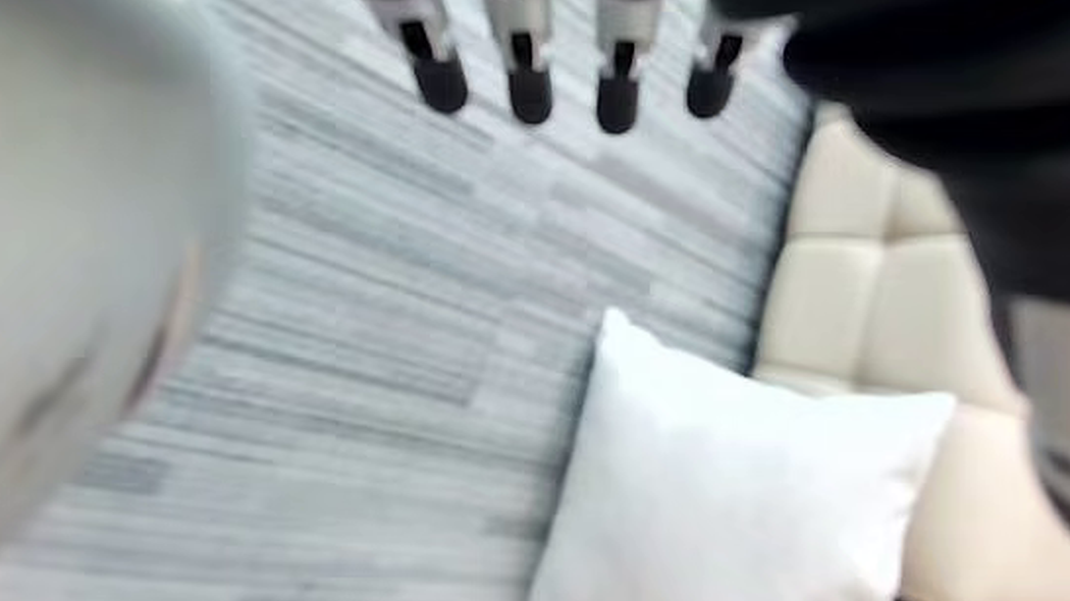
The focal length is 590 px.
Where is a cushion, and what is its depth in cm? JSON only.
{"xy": [729, 525], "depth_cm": 54.5}
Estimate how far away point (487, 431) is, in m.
0.625
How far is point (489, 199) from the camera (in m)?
0.642
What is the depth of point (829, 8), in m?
0.102
